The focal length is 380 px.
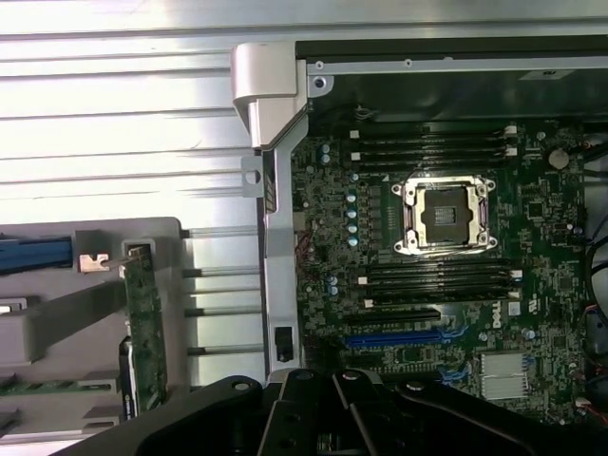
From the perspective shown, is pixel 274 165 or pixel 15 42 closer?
pixel 274 165

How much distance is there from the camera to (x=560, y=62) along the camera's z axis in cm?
22.6

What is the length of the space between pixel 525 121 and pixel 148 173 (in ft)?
1.225

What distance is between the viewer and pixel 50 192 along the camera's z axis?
368mm

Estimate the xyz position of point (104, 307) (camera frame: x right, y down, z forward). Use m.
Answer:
(-0.182, 0.068, 0.339)

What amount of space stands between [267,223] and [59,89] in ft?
0.963

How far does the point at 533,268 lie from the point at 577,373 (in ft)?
0.381

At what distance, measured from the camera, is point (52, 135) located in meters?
0.366

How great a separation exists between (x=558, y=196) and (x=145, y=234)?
407 millimetres

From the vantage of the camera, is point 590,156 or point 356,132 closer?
point 356,132

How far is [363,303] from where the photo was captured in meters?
0.358

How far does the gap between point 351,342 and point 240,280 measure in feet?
0.409

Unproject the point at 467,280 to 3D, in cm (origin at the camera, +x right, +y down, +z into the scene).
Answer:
(16.0, 4.7, 36.1)

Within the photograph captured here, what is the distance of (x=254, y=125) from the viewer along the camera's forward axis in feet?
0.698

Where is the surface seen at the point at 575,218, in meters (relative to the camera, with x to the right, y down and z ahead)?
(0.269, -0.014, 0.365)

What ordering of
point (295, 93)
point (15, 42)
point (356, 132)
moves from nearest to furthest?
point (295, 93) → point (356, 132) → point (15, 42)

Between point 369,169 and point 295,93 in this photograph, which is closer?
point 295,93

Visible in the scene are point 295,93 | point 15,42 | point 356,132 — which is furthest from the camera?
point 15,42

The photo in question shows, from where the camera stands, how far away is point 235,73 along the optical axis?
0.686 feet

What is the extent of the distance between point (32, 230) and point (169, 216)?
0.440 ft

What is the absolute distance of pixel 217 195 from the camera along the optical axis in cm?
37.2

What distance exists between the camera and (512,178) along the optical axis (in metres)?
0.362

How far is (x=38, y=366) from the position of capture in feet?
1.195
